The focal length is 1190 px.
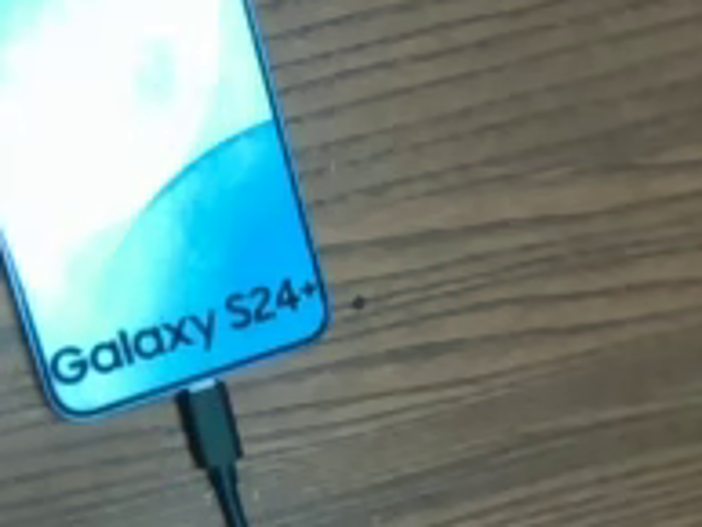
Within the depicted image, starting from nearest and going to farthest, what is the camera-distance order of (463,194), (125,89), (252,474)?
(125,89)
(252,474)
(463,194)

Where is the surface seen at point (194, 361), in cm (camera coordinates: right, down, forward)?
(-3.9, 2.5, 29.1)

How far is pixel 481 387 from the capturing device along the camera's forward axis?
13.10 inches

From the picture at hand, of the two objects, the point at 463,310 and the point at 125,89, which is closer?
the point at 125,89

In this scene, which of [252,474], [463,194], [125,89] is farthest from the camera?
[463,194]

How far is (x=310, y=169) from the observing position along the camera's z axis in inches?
12.27

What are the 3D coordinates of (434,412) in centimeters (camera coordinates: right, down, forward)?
(2.3, 4.1, 32.7)

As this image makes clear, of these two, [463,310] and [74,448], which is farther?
[463,310]

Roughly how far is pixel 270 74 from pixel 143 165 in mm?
41

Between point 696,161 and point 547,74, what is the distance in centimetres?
5.7

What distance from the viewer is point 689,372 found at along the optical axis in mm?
361

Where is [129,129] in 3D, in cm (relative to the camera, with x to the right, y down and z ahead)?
(-5.4, -3.2, 28.4)

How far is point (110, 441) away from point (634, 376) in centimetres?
15.7

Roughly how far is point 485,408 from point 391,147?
0.078 meters

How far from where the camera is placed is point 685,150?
1.178 feet

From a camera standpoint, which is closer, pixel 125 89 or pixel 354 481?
pixel 125 89

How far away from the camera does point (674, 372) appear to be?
1.177ft

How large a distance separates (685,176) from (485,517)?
0.387ft

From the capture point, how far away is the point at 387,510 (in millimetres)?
322

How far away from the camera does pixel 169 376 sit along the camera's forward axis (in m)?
0.289

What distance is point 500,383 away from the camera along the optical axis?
335mm

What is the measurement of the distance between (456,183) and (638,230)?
0.202 feet

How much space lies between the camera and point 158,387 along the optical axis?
28.8 cm
